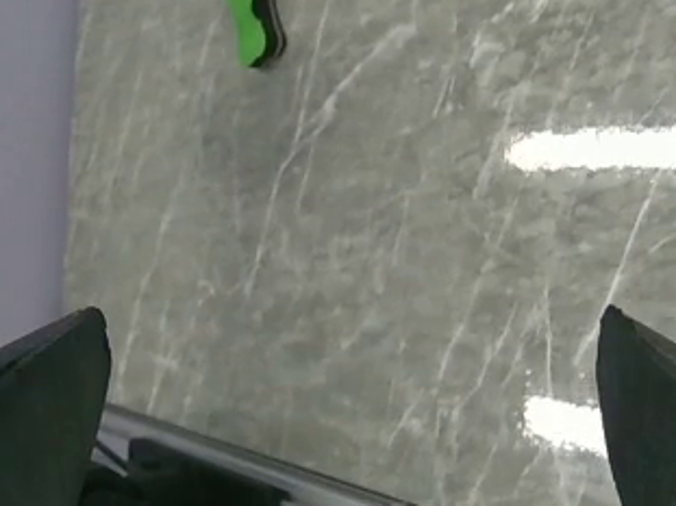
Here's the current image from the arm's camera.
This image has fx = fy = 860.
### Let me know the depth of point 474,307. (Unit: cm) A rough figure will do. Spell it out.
Fifty-two centimetres.

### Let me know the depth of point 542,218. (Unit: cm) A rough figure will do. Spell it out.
Forty-nine centimetres.

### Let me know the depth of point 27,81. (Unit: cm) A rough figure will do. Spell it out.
Eighty-nine centimetres.

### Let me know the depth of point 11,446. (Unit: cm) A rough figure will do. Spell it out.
Eleven centimetres.

